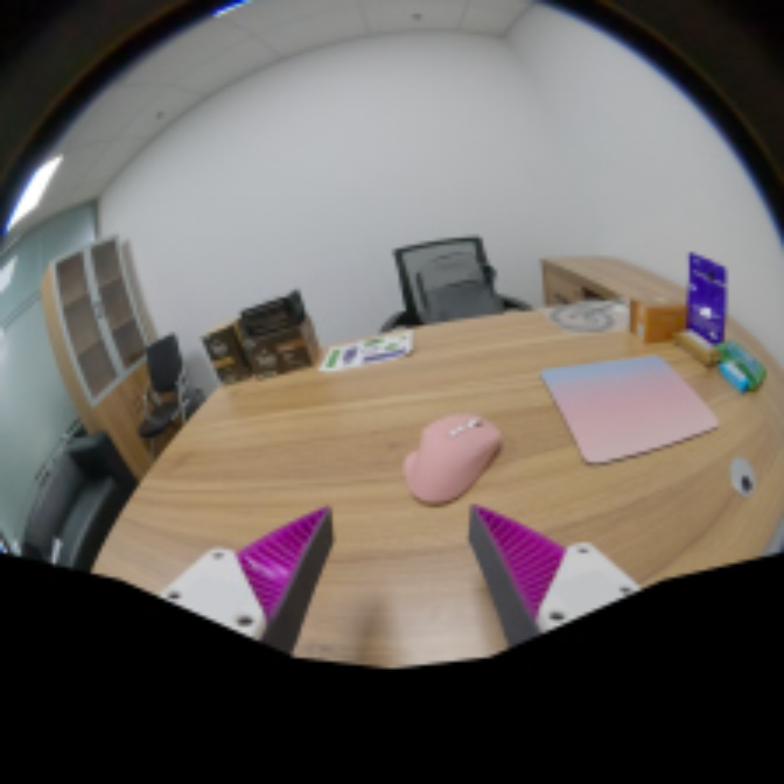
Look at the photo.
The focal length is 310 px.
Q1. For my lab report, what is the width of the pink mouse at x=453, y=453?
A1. It measures about 6.8 centimetres.

